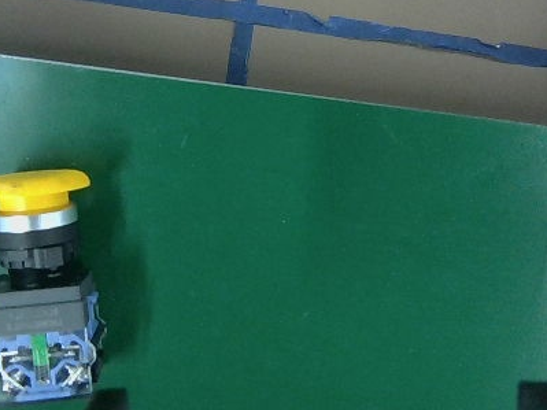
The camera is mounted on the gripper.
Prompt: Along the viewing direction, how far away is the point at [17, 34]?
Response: 30.1 cm

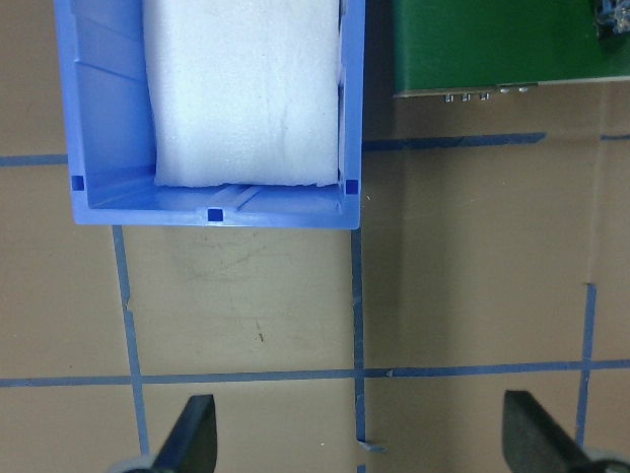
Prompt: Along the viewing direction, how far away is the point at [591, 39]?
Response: 36.2 cm

